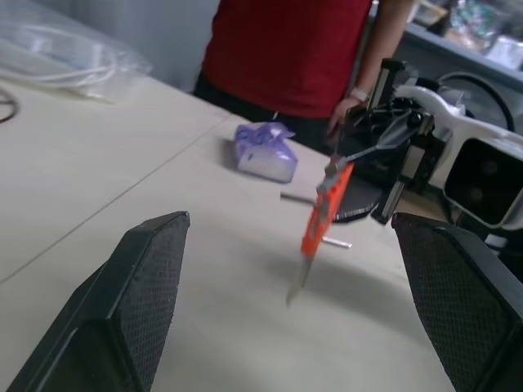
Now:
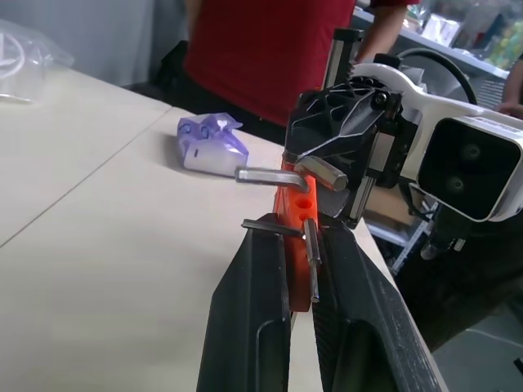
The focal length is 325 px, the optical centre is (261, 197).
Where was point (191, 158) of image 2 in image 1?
[245, 161]
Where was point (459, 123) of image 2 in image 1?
[483, 143]
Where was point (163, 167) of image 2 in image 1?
[220, 167]
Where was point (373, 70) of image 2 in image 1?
[413, 93]
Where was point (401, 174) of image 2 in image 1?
[430, 182]
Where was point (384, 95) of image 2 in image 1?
[419, 116]
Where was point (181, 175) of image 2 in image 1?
[235, 177]
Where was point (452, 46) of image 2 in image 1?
[519, 68]
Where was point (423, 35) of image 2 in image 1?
[488, 56]
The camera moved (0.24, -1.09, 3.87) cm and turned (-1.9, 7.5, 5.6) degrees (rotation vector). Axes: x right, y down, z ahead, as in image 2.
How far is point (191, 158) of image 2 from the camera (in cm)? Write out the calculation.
Match in image 1: (245, 161)
Lens distortion: small
With the camera's turn undone = (245, 161) rotated by (1.9, -7.5, -5.6) degrees = (198, 153)
Disparity in x = 198 - 191 = 7 px, too small to triangulate
Depth by eye ~ 45.0 cm
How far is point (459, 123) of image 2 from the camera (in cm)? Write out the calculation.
Match in image 1: (483, 143)
Lens distortion: small
With the camera's turn undone = (483, 143) rotated by (1.9, -7.5, -5.6) degrees = (421, 118)
Disparity in x = 421 - 459 = -38 px
Pixels from centre = 421 - 261 = 160 px
Depth = (focal length * move right - pixels from centre * move ahead) / disparity = (325 * 0.24 - 160 * 3.87) / (-38) = (78 - 619.2) / (-38) = -541.2 / (-38) = 14.2 cm
